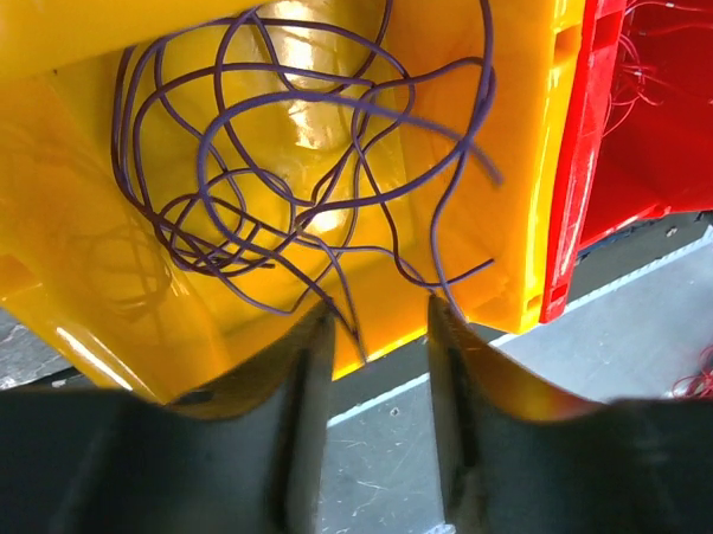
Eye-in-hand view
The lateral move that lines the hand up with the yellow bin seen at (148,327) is 0.06 m left.
